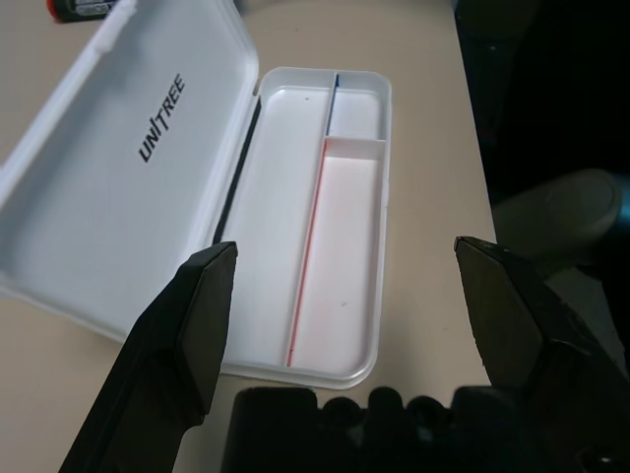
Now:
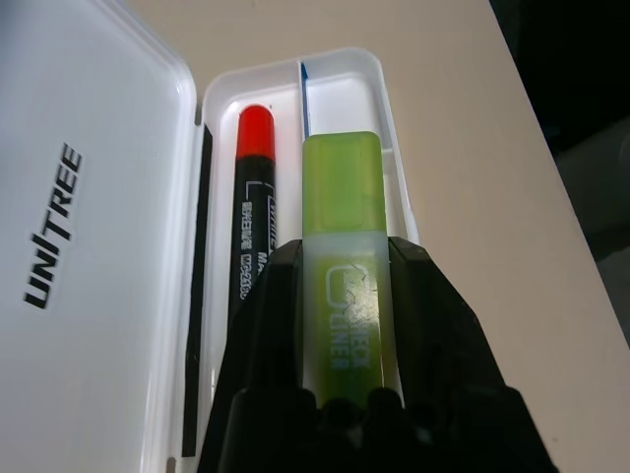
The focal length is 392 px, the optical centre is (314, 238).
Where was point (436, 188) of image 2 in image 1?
[410, 176]
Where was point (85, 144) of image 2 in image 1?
[188, 77]
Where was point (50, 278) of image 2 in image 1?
[153, 147]
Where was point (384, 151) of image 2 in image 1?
[379, 140]
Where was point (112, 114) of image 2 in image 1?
[207, 67]
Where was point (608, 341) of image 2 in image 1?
hidden
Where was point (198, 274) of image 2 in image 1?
[232, 190]
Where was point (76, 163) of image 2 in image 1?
[181, 87]
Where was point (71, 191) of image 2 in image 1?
[174, 103]
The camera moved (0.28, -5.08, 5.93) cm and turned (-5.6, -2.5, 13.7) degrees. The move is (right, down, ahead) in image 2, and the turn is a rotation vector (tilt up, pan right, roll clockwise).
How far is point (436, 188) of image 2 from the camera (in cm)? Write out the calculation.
Match in image 1: (410, 176)
Lens distortion: small
With the camera's turn undone = (410, 176) rotated by (5.6, 2.5, -13.7) degrees = (408, 111)
Disparity in y = 111 - 188 = -77 px
Pixels from centre = 111 - 238 = -127 px
Depth = (focal length × move down - pixels from centre × move ahead) / disparity = (392 × (-5.08) - (-127) × 5.93) / (-77) = (-1991.36 - (-753.11)) / (-77) = -1238.25 / (-77) = 16.1 cm
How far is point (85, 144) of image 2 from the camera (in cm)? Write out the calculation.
Match in image 1: (188, 77)
Lens distortion: small
With the camera's turn undone = (188, 77) rotated by (5.6, 2.5, -13.7) degrees = (162, 68)
Disparity in x = 162 - 85 = 77 px
Pixels from centre = 162 - 314 = -152 px
Depth = (focal length × move right - pixels from centre × move ahead) / disparity = (392 × 0.28 - (-152) × 5.93) / 77 = (109.76 - (-901.36)) / 77 = 1011.12 / 77 = 13.1 cm
